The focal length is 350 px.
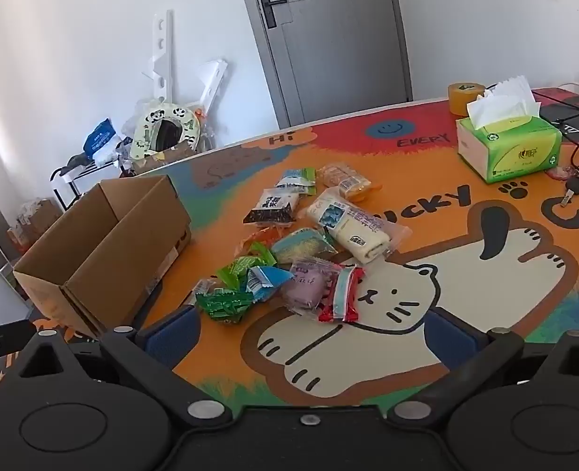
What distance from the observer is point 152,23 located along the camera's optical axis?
1.660m

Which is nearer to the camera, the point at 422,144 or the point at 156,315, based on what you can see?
the point at 156,315

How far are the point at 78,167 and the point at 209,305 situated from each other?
220.2cm

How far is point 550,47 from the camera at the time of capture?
0.655 meters

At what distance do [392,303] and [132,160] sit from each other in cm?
185.5

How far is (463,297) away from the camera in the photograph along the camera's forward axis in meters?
0.285

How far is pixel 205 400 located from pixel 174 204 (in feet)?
1.293

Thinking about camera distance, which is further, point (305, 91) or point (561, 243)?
point (305, 91)

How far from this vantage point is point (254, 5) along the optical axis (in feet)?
5.444

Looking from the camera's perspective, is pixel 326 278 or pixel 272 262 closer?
pixel 326 278

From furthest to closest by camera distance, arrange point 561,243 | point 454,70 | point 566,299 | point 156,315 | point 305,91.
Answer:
point 305,91, point 454,70, point 156,315, point 561,243, point 566,299

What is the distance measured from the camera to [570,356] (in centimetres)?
6.3

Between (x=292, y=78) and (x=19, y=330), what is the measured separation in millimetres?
2019

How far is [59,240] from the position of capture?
1.352 feet

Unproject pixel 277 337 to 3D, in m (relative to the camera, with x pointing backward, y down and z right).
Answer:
(-0.309, 0.092, -0.011)

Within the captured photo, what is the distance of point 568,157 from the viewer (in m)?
0.395

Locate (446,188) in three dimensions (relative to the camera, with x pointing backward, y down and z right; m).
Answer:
(-0.419, -0.060, 0.202)

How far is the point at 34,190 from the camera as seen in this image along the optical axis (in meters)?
2.223

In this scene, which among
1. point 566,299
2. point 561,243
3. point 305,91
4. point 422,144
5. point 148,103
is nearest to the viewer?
point 566,299

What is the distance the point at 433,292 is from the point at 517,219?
0.148 meters

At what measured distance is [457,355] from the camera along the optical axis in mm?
97

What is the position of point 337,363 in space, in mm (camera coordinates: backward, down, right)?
(-273, 104, 38)

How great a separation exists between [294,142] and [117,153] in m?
1.554
